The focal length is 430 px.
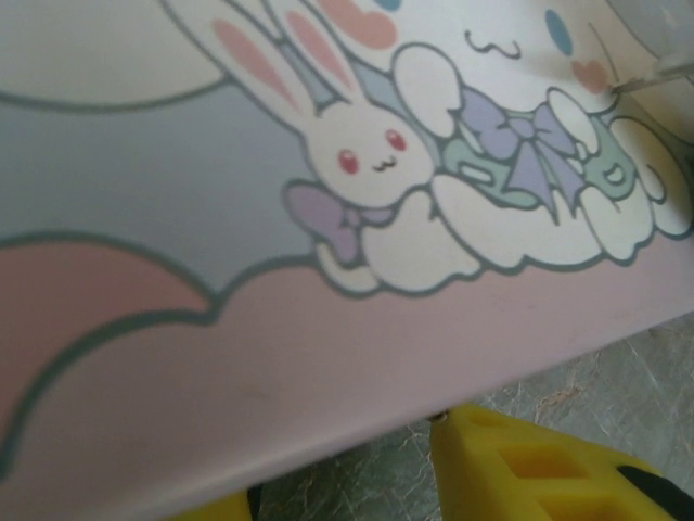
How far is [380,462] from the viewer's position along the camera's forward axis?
0.363ft

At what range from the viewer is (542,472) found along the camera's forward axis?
0.234 feet

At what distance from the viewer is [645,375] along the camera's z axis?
180 millimetres

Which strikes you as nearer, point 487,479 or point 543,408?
point 487,479

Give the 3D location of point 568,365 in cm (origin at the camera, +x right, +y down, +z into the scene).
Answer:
(8.5, 3.9, 15.9)

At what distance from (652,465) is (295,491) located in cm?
14.8

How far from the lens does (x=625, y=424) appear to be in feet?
0.54

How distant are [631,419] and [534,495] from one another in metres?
0.14

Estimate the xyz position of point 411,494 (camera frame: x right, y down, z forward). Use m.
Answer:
(0.019, 0.062, 0.112)

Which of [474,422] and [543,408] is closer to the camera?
[474,422]

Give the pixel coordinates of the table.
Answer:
(521, 315)

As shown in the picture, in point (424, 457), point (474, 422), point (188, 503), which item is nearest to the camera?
point (188, 503)

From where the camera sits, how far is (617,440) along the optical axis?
0.16 m

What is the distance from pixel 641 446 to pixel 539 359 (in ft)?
0.45

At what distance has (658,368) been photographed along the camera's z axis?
0.19 metres

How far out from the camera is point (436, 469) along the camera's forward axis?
0.291 feet

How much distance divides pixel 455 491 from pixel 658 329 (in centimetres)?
17.6

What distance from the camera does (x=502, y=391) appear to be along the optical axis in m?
0.14
